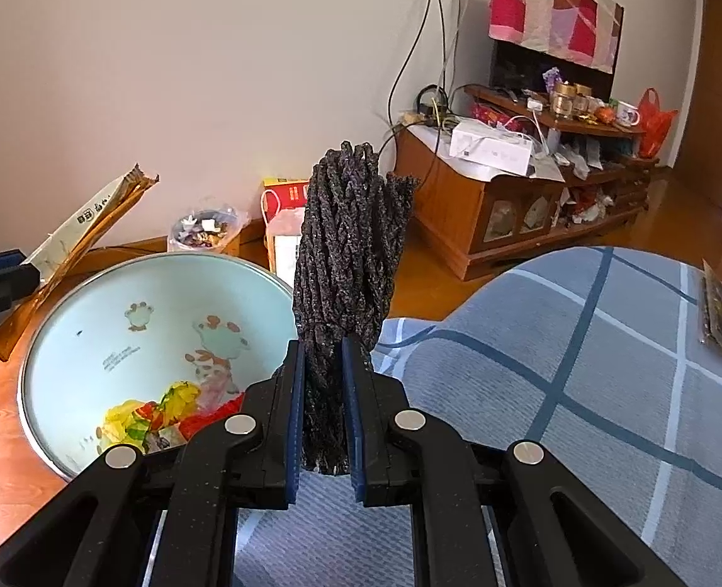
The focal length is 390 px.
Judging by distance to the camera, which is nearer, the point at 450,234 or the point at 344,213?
the point at 344,213

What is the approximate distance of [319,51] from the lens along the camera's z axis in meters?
1.087

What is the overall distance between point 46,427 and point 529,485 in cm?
27.7

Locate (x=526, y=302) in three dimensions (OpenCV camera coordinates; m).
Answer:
(0.132, 0.009, 0.290)

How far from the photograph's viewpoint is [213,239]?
107.0 centimetres

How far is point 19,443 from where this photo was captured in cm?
63.7

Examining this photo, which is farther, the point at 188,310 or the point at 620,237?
the point at 620,237

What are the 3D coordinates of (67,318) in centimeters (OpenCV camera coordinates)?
(-23.7, 2.7, 25.1)

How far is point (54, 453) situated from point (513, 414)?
0.277 metres

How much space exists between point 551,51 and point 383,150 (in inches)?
33.05

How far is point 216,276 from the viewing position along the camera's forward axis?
12.69 inches

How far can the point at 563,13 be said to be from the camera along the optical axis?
1.113 m

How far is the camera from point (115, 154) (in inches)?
39.37

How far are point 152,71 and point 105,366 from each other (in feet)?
3.342

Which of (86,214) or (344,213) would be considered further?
(86,214)

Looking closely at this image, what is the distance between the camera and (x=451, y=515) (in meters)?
0.055

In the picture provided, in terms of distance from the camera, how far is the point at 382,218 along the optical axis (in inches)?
5.57

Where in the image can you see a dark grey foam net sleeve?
[351, 249]
